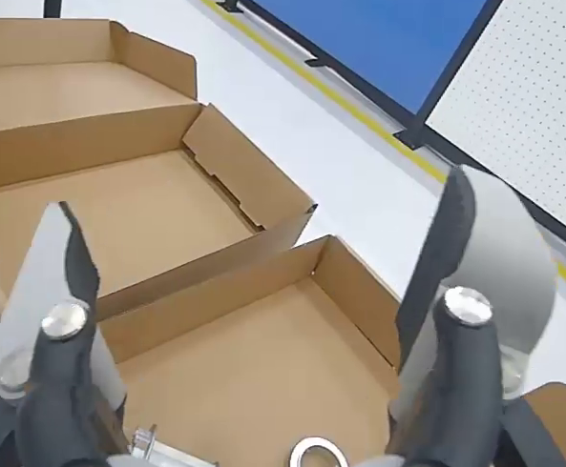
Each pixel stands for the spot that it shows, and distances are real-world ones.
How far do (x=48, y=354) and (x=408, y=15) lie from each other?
6.920ft

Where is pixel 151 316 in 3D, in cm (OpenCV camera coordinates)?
(-10.4, 6.6, 36.7)

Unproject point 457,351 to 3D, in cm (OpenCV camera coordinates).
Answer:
(2.8, 2.0, 7.9)

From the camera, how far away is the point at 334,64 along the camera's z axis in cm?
213.9

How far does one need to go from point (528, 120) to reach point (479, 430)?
2.012m

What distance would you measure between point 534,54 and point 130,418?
1.898 m

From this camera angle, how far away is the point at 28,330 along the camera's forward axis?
0.085 meters

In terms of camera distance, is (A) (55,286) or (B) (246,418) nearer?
(A) (55,286)

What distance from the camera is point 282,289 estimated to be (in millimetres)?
483

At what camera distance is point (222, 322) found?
43.7 centimetres

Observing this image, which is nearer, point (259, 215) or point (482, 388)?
point (482, 388)

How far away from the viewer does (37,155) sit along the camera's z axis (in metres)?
0.465

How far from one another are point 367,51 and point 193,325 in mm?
1913

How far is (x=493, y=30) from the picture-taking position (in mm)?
1760

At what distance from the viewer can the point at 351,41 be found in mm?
2064

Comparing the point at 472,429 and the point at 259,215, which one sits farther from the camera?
the point at 259,215

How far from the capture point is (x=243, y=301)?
0.448 metres
